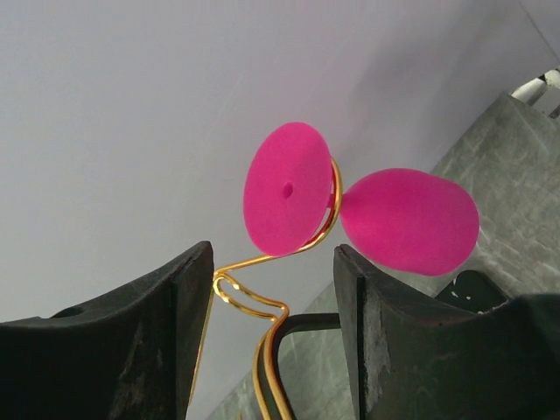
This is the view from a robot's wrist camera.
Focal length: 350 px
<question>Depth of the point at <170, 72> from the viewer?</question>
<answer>Around 0.243 meters</answer>
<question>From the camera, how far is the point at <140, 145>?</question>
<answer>Around 0.273 meters</answer>
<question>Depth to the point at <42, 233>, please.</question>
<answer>Around 0.291 meters</answer>
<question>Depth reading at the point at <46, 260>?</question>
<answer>Around 0.312 meters</answer>
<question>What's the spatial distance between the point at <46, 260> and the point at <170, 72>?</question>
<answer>Around 0.211 meters</answer>
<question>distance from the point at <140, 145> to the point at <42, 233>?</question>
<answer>Around 0.118 meters</answer>
